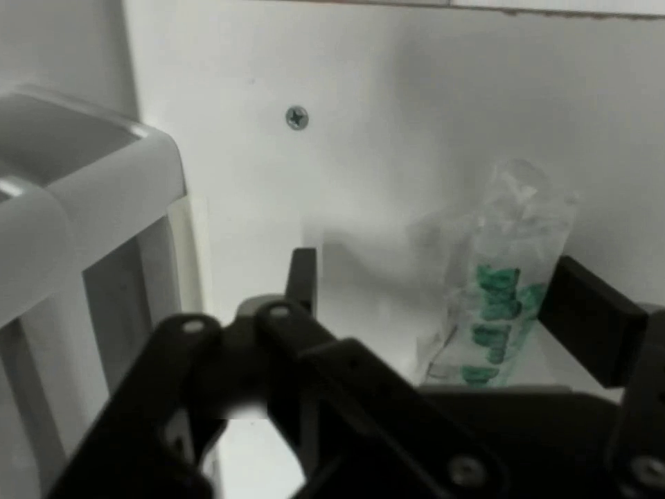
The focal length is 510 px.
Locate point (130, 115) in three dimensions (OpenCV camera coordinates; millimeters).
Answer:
(-75, -50, 189)

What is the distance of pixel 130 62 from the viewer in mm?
178

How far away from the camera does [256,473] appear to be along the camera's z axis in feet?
0.893

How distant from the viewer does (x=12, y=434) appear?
0.552 ft

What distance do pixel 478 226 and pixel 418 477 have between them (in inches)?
4.17

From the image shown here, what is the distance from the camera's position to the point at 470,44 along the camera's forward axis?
0.463 feet

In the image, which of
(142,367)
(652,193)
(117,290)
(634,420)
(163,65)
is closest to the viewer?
(634,420)

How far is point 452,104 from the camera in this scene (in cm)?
15.0

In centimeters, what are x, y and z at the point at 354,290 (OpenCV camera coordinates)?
(0.8, 1.6, 19.2)

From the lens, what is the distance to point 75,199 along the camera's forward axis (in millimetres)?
146

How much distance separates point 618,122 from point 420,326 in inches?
3.64

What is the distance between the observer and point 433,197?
165mm

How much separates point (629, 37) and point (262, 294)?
149 mm

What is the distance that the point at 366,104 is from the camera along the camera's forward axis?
0.519 ft

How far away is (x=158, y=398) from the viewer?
89 millimetres

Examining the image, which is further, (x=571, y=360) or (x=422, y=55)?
(x=571, y=360)

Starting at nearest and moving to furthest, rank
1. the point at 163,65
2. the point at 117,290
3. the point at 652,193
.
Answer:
the point at 652,193, the point at 163,65, the point at 117,290

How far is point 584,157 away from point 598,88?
0.019 metres

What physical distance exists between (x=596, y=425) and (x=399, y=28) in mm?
113

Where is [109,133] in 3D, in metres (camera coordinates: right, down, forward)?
(-0.079, -0.041, 0.179)

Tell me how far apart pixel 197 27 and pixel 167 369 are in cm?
11.7

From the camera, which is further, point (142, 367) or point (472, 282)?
point (472, 282)
